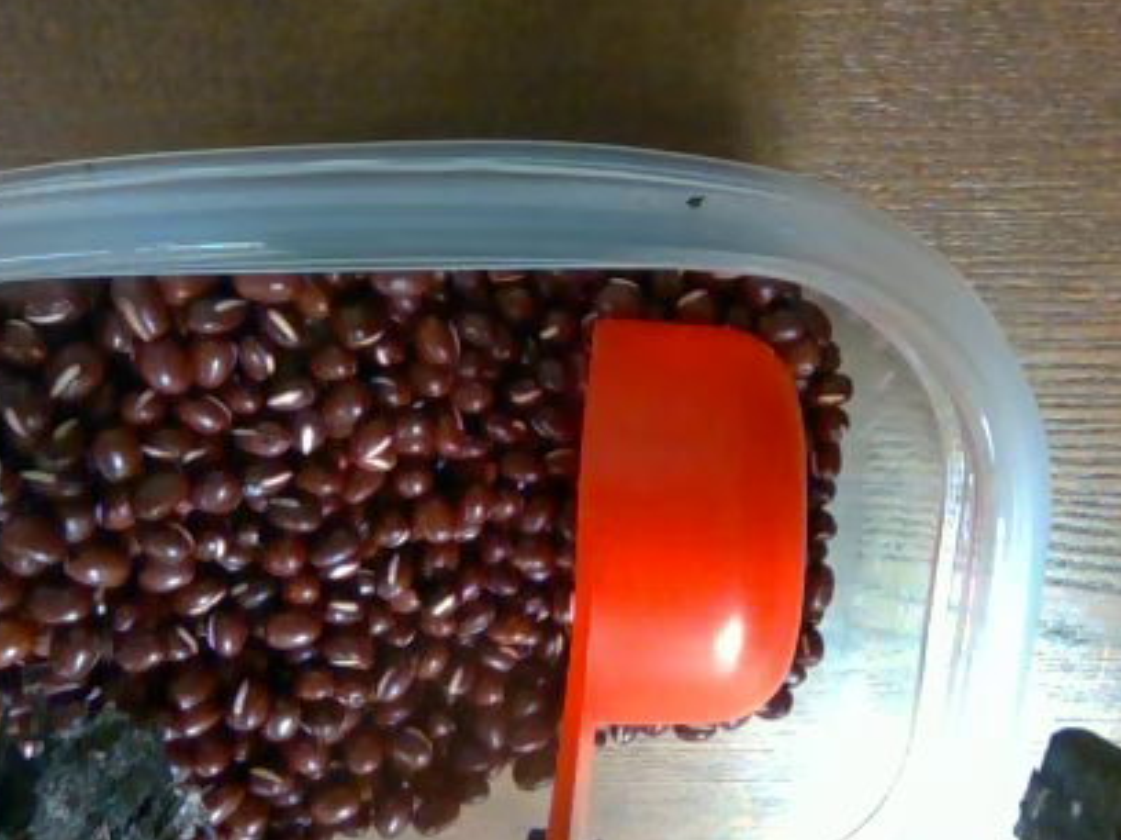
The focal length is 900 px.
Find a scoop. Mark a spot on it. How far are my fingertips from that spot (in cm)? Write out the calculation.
Where the fingertips would meet: at (610, 766), depth ≈ 9.5 cm
Scoop: at (689, 477), depth ≈ 11.0 cm
Forward = object depth - fingertip depth = 11.0 - 9.5 = 1.5 cm
Right of the fingertips ≈ 1.0 cm
Down from the fingertips ≈ -3.0 cm
Straight-line distance = √(forward² + right² + down²) = √(1.5² + 1.0² + (-3.0)²) = 3.5 cm
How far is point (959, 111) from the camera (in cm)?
15.6
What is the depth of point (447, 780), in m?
0.144
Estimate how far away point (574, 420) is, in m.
0.130
